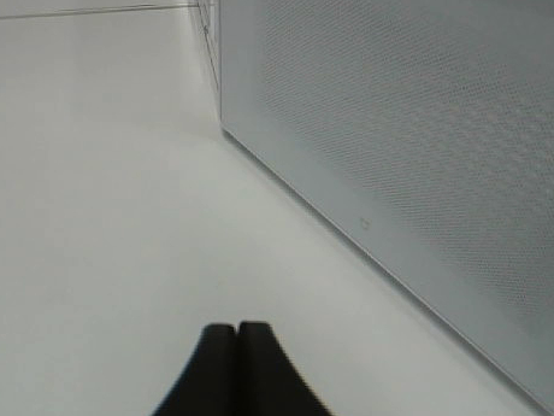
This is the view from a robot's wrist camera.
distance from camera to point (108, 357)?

15.2 in

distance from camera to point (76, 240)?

17.6 in

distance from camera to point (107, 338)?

15.6 in

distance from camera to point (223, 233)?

18.1 in

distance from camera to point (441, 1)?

11.7 in

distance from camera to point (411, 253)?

15.9 in

